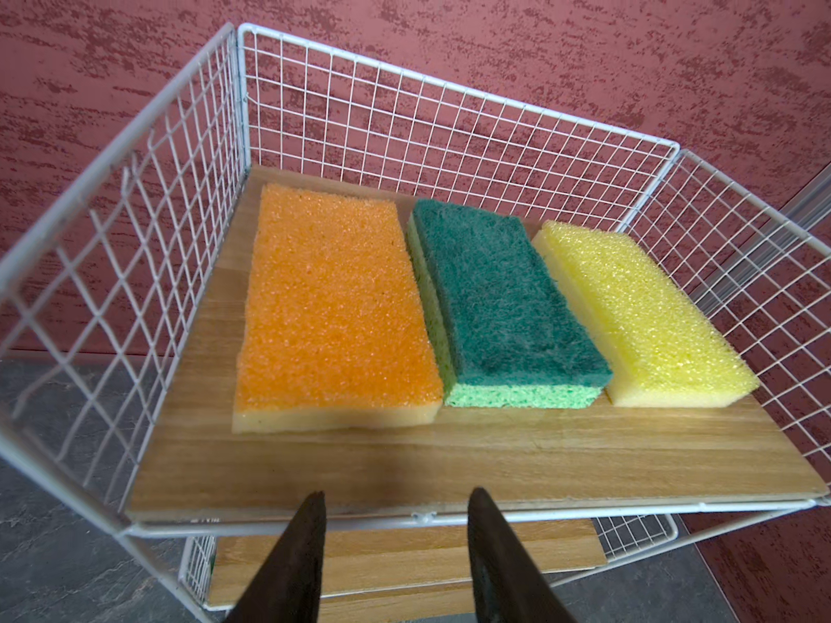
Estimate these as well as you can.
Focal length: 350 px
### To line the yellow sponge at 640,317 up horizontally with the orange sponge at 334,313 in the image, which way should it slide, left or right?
Left

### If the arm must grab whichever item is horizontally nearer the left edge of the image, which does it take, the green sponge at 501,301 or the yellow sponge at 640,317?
The green sponge

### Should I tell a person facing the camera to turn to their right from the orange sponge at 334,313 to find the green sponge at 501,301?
No

